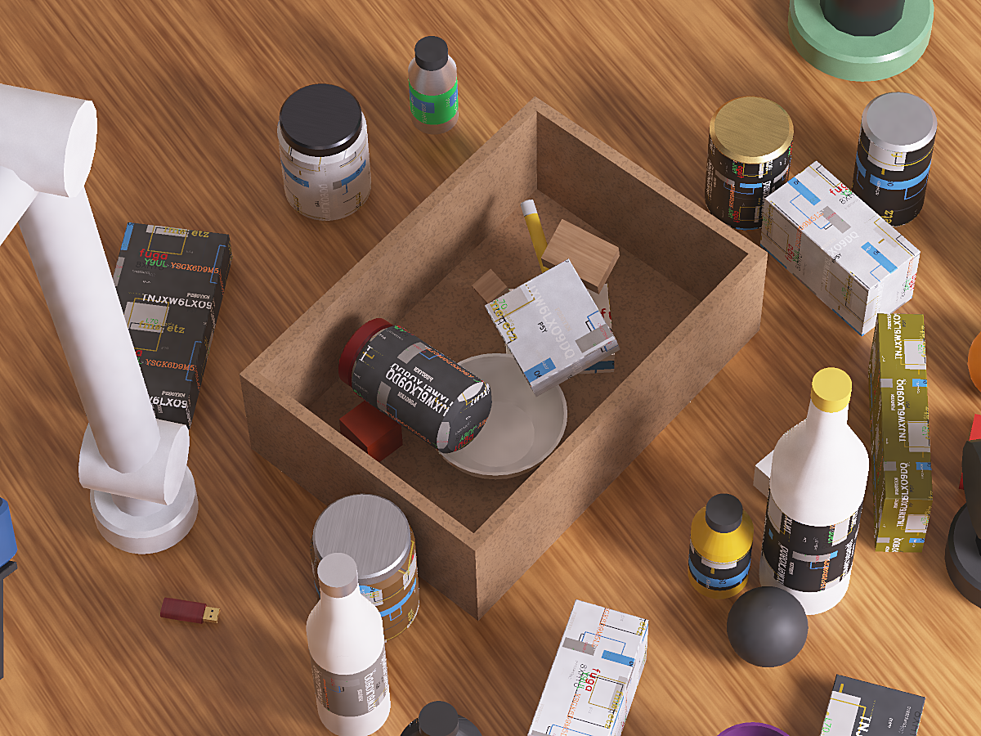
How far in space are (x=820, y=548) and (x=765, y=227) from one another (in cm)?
38.1

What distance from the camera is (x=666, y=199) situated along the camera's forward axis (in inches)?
102.87

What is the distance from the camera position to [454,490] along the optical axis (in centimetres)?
259.5

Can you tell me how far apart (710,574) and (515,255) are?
0.384m

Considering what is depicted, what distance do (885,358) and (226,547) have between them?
1.904 ft

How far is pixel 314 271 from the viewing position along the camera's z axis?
272.3 centimetres

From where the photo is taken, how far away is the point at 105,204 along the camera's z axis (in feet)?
9.078

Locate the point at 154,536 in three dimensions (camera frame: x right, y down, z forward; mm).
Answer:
(-282, 141, 2544)

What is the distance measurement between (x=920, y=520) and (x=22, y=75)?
95.3 cm

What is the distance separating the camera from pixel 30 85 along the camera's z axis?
2.842 meters

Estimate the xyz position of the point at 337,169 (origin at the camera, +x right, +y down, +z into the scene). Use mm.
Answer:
(-136, -175, 2684)

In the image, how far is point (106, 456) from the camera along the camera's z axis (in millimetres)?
2468

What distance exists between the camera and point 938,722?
8.115ft

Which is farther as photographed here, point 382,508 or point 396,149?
point 396,149

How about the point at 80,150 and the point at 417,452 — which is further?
the point at 417,452

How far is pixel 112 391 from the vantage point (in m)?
2.356

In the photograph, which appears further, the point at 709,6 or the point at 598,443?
the point at 709,6
